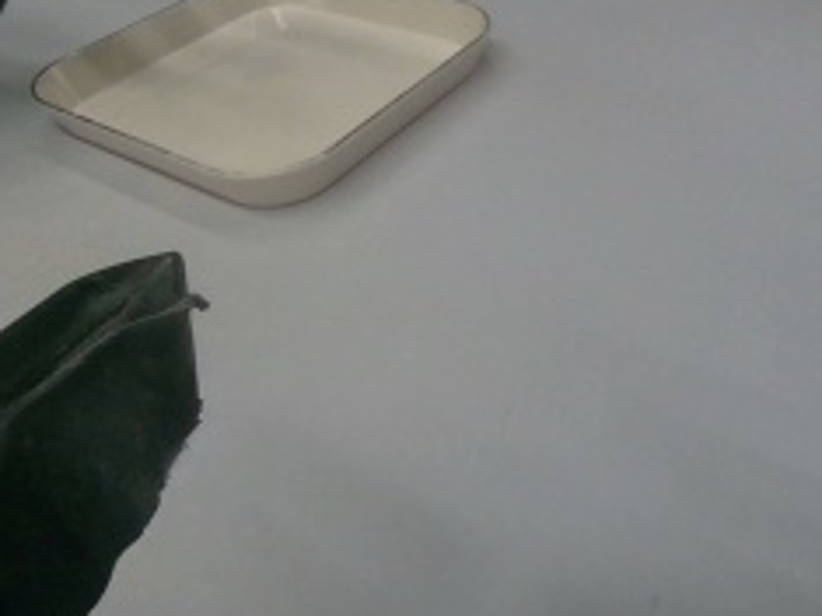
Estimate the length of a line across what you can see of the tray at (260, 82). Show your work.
Physical span ~ 15.5 cm
Edge pixels: (124, 155), (453, 0)
Apparent span = sqrt((453 - 124)**2 + (155 - 0)**2) = 364 px
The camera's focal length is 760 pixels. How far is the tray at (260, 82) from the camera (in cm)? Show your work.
Depth = focal length * physical span / apparent span = 760 * 15.5 / 364 = 32.4 cm
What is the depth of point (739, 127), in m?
0.28
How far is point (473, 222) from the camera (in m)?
0.25
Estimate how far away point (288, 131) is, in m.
0.30
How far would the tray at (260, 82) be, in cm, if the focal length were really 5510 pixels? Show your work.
Depth = focal length * physical span / apparent span = 5510 * 15.5 / 364 = 234.6 cm
